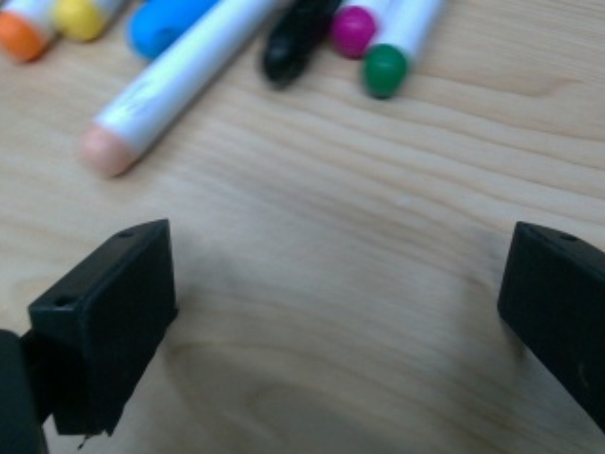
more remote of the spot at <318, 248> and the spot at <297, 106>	the spot at <297, 106>
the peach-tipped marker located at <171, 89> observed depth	120 mm
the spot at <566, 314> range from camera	74 mm
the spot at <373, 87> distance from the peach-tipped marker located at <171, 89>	61 mm
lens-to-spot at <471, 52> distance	145 mm
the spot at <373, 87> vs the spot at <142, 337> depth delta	55 mm
